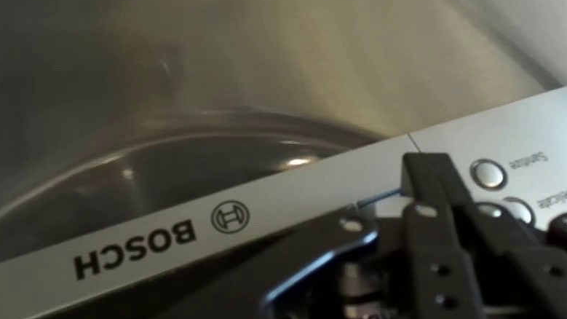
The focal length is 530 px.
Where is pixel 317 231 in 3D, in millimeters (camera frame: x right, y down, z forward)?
(8, 16, 118)

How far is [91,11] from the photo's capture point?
0.839ft

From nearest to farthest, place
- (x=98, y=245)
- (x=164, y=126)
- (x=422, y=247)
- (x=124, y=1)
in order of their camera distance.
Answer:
(x=422, y=247)
(x=98, y=245)
(x=164, y=126)
(x=124, y=1)

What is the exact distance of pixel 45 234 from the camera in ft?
0.589

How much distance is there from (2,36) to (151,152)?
0.098m

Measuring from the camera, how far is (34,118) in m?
0.213

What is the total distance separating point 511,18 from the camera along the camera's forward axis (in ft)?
0.847

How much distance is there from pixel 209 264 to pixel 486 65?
0.518ft

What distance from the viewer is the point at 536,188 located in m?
0.176

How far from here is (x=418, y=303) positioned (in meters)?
0.088

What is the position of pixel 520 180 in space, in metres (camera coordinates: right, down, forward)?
(0.081, 0.007, 0.177)

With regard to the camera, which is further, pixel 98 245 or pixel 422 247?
pixel 98 245

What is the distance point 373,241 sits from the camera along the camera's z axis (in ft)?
0.396

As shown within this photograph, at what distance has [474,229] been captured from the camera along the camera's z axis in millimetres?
119

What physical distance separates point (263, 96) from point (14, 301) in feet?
0.381

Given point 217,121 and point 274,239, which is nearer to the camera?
point 274,239

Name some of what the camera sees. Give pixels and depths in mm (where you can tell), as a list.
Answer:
- small Sanitize button (488, 174): 178 mm
- partly covered Delicate button (520, 210)
